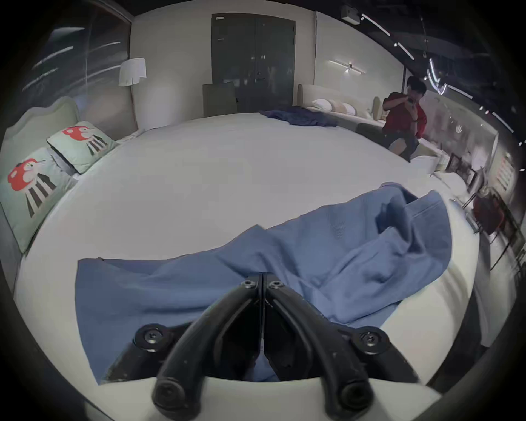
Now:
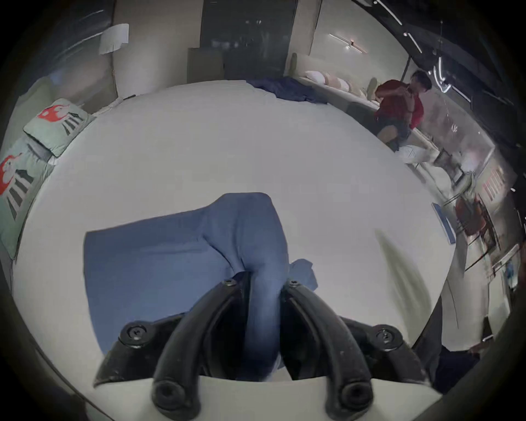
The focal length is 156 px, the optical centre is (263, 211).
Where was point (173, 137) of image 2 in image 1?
[197, 158]
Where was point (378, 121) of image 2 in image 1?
[386, 137]
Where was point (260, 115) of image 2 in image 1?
[277, 139]
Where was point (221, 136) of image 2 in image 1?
[243, 155]
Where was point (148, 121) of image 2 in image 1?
[172, 146]
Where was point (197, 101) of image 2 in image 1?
[216, 130]
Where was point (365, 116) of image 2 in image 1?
[374, 134]
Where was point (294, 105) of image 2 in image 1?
[306, 129]
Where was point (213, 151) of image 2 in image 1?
[237, 167]
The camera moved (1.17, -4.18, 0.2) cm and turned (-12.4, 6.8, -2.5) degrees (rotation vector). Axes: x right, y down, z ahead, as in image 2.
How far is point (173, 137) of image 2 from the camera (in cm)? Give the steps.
In image 1: (197, 158)
Lens distortion: too large to triangulate
Depth ~ 28.6 cm
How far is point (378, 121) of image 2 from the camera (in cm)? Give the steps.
In image 1: (386, 137)
Lens distortion: too large to triangulate
Depth ~ 100.6 cm
